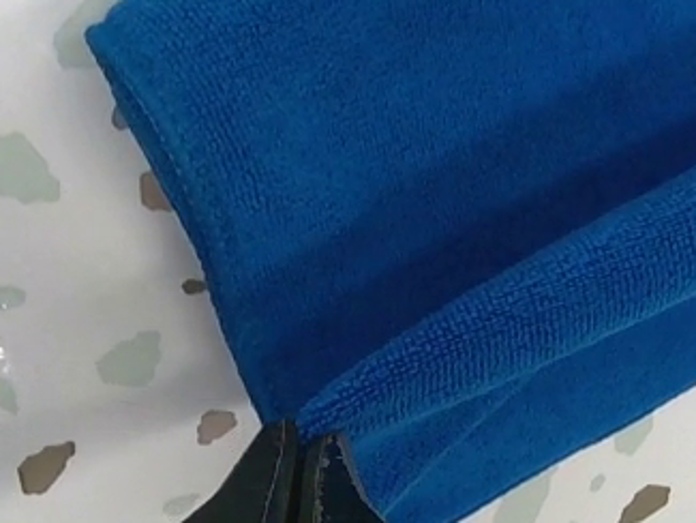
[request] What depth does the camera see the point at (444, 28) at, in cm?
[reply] It's 17.6 centimeters away.
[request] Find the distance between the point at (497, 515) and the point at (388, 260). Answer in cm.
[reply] About 8.7 centimeters.
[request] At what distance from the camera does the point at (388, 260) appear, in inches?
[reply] The depth is 7.0 inches.
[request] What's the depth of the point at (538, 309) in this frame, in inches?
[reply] I'd estimate 5.6 inches.
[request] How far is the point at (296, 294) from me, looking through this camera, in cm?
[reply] Looks like 17.4 centimeters.
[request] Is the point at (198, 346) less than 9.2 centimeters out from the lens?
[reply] Nope
